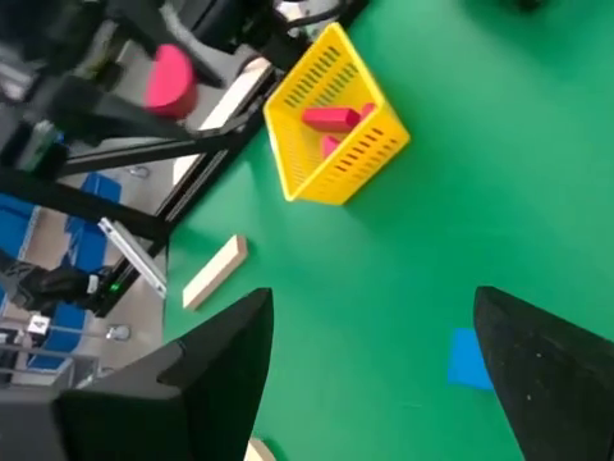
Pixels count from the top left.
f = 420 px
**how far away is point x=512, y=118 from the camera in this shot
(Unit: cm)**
Approximately 27.9 centimetres.

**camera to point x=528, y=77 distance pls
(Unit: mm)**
I'd say 278 millimetres.

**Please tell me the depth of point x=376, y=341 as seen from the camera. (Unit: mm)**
306 millimetres.

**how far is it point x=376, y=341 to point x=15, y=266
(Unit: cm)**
Just about 75.7 centimetres.

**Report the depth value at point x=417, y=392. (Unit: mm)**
Estimated at 265 millimetres.

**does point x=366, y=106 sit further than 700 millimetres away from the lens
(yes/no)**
no

